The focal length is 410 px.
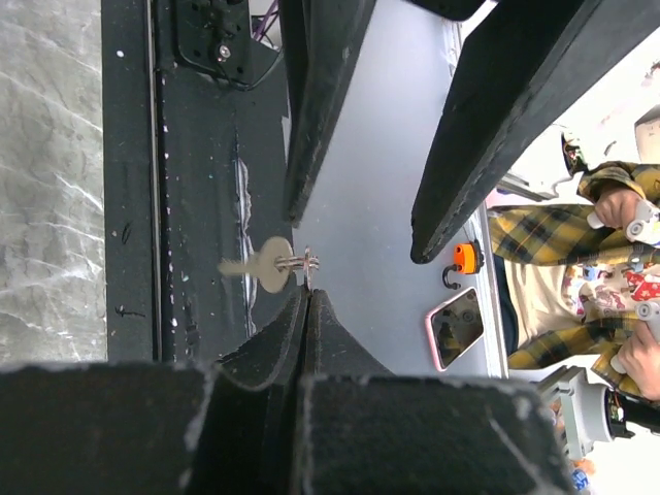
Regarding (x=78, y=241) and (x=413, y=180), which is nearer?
(x=78, y=241)

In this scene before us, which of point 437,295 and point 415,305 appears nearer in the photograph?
point 415,305

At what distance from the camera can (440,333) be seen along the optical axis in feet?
1.712

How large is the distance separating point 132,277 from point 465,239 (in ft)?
1.653

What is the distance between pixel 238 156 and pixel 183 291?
12.3 centimetres

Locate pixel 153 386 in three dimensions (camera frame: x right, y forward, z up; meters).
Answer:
(-0.015, 0.033, -0.011)

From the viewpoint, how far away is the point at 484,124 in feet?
0.317

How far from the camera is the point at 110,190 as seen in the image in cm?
27.0

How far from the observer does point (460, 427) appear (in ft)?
0.103

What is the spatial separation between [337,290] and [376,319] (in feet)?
0.228

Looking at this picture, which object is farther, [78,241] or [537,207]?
[537,207]

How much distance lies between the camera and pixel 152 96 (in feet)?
0.981

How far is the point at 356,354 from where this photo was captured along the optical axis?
87 millimetres

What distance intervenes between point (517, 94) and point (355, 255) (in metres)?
0.350

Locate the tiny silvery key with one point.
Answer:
(270, 266)

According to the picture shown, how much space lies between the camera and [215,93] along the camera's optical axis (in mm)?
332

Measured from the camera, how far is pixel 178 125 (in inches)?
12.07

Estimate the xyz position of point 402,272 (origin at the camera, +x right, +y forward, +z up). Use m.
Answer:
(0.090, 0.494, -0.028)
